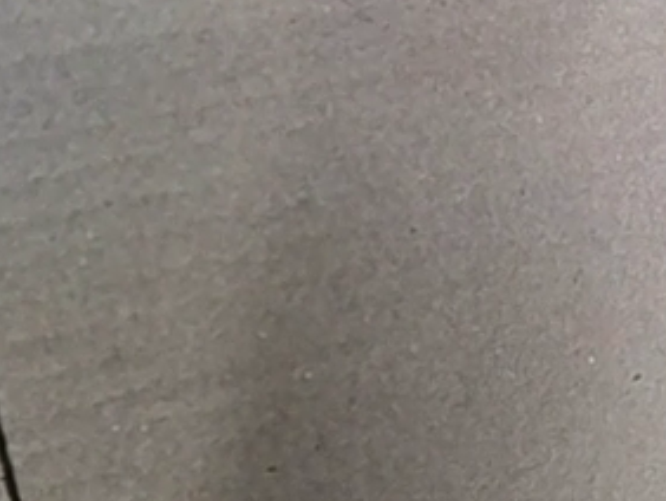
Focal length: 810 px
What is the distance between the spot at pixel (367, 62) and the spot at pixel (456, 102), measured point to point (millimetres)? Answer: 14 millimeters
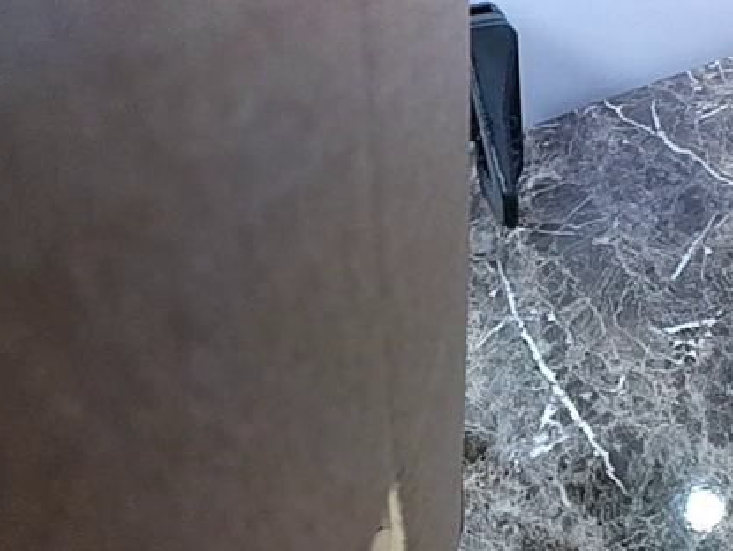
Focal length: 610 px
What is the distance between the spot at pixel (647, 371) and the spot at pixel (477, 232), measured point to point (millimetres)? Answer: 272 millimeters
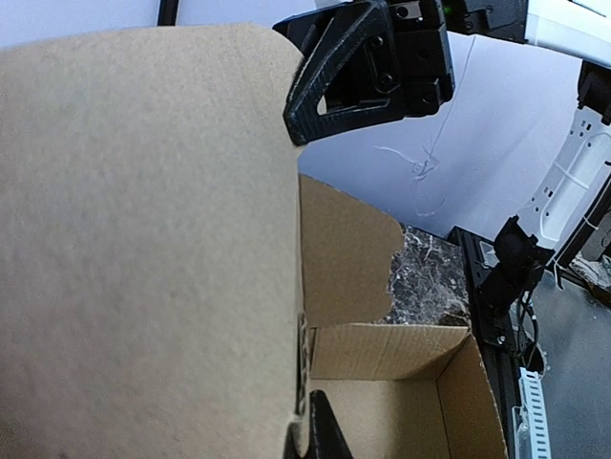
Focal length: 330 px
What is the distance between the spot at pixel (446, 106) and the spot at pixel (570, 315), measured point to point (millimetres)? Answer: 498 millimeters
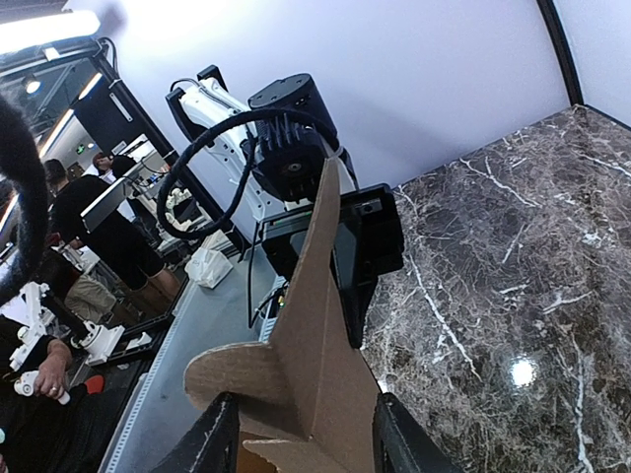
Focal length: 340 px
What is the distance between the spot at pixel (509, 217) and the spot at pixel (486, 98), measured point to point (millimetres)? Answer: 358 millimeters
